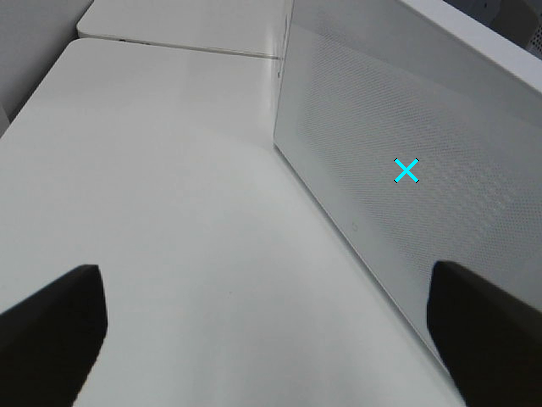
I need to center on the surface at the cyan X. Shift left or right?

right

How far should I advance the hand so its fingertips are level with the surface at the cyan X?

203 mm

